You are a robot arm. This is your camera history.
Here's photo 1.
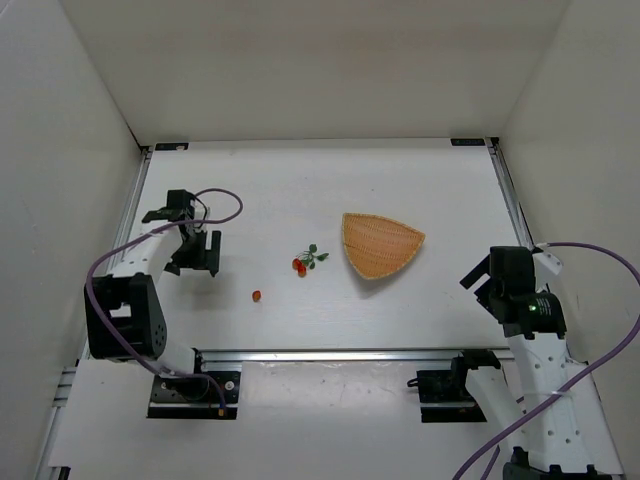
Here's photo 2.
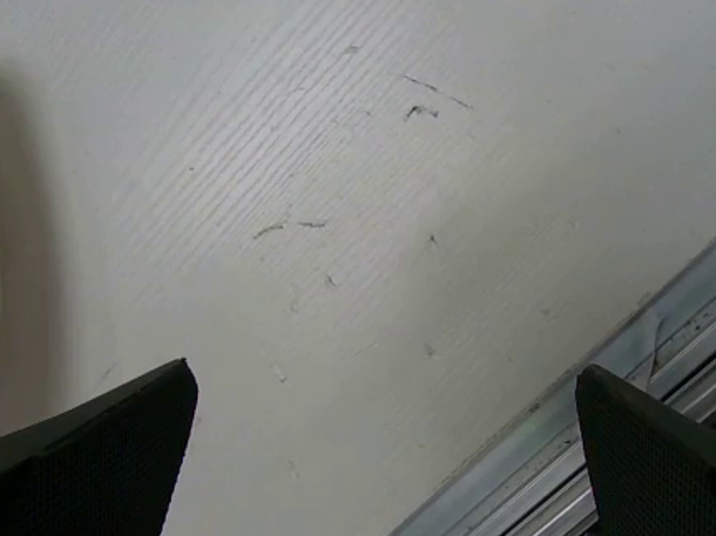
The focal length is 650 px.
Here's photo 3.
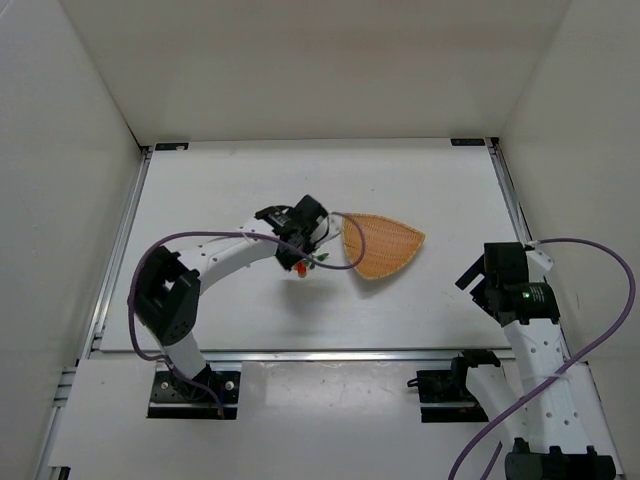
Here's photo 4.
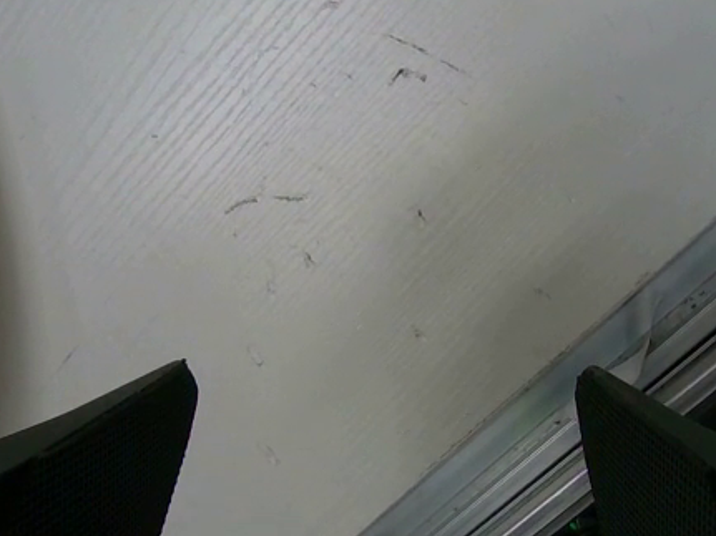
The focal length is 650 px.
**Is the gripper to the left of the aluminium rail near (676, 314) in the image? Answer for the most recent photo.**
yes

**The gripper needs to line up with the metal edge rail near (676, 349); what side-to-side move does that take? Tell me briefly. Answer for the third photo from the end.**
I'd say 0.125m right.

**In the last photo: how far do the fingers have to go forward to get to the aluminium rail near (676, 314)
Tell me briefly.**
About 0.092m, forward only.

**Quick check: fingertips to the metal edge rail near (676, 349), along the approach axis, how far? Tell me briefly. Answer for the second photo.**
Looks like 0.088m.

